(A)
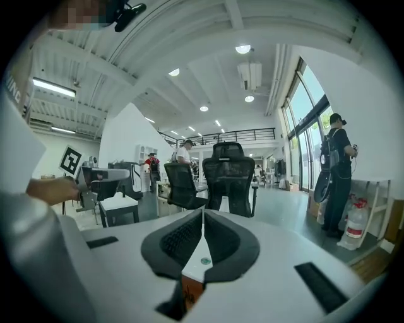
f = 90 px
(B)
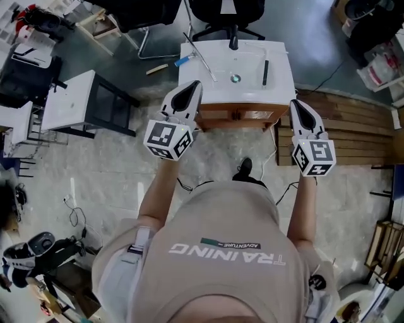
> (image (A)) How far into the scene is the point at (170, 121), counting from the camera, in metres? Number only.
6.34
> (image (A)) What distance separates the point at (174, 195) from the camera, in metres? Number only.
1.29
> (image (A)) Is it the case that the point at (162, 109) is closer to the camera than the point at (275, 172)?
No.
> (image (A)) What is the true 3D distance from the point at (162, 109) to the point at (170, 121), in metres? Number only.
1.04
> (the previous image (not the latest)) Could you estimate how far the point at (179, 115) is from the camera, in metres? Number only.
6.16
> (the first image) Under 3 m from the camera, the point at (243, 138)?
No.
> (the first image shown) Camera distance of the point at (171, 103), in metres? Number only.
5.11
